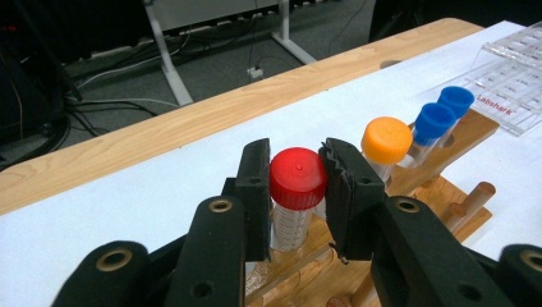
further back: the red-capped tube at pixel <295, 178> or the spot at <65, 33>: the spot at <65, 33>
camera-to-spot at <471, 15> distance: 1027 millimetres
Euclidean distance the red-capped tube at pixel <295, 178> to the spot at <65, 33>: 2091 millimetres
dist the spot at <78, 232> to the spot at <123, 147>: 125 millimetres
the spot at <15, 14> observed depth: 1064 millimetres
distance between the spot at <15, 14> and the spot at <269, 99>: 1270 millimetres
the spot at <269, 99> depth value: 395 millimetres
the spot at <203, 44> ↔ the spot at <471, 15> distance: 1463 millimetres
